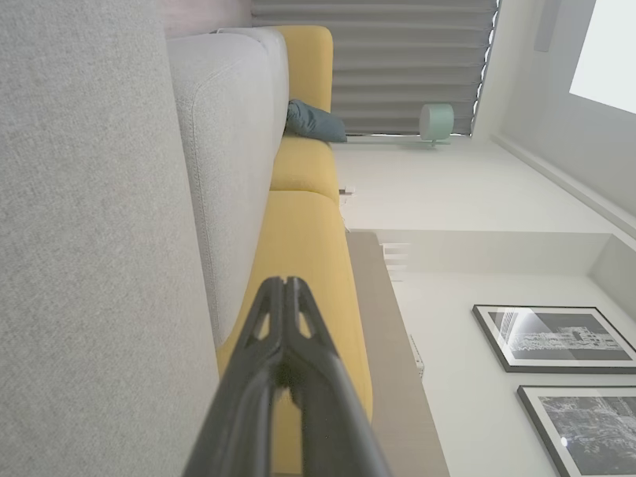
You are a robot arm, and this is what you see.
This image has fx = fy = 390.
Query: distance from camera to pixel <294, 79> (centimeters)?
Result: 268.3 cm
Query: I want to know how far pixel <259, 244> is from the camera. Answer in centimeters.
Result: 129.6 cm
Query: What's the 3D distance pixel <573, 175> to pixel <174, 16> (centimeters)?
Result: 277.8 cm
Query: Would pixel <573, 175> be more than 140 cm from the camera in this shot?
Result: Yes
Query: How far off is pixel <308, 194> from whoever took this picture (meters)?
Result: 1.736 m
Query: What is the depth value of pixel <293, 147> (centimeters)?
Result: 226.6 cm
